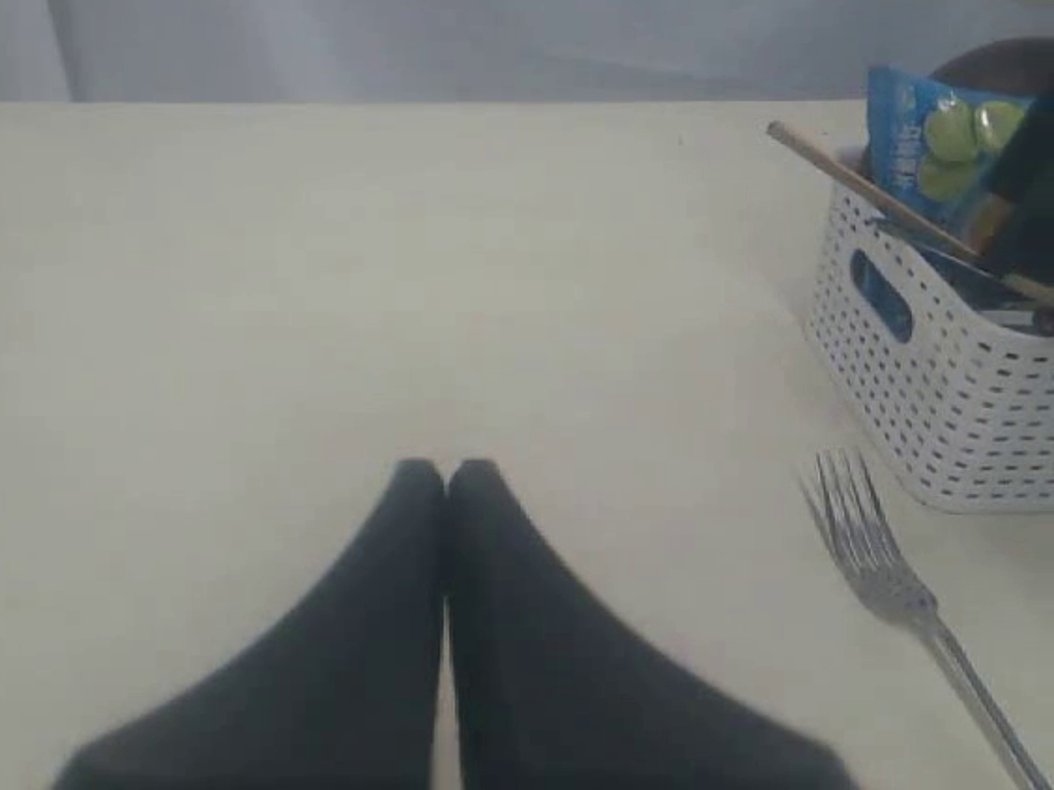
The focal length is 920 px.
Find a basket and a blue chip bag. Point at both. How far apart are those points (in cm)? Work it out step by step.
Basket: pixel (951, 395), depth ≈ 33.5 cm
Blue chip bag: pixel (935, 133), depth ≈ 37.7 cm
Gap across the image ≈ 10.3 cm
Depth gap = 37.7 - 33.5 = 4.2 cm
Total distance = sqrt(gap across the image^2 + depth gap^2) = sqrt(10.3^2 + 4.2^2) = 11.1 cm
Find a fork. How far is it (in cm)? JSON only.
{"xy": [843, 500], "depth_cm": 36.5}
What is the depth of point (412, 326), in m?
0.45
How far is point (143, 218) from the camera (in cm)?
52.4
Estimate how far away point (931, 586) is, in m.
0.33
